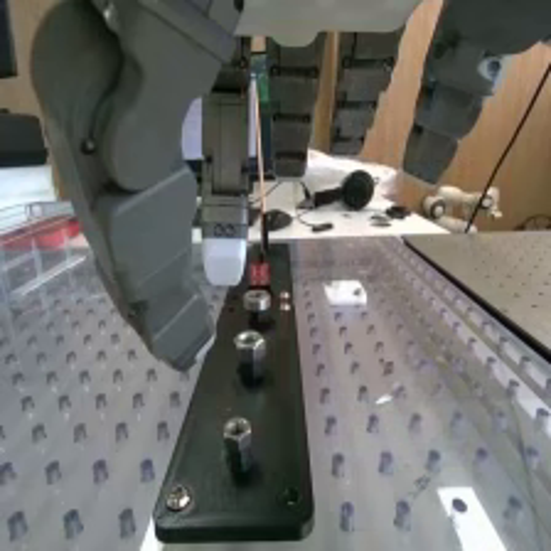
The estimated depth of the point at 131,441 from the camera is 0.19 meters.
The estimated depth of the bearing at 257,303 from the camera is 0.29 meters.
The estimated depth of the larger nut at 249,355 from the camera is 0.22 meters.
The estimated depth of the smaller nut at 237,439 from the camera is 0.16 meters.
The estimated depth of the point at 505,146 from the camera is 2.74 meters.
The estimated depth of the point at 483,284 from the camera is 0.37 meters.
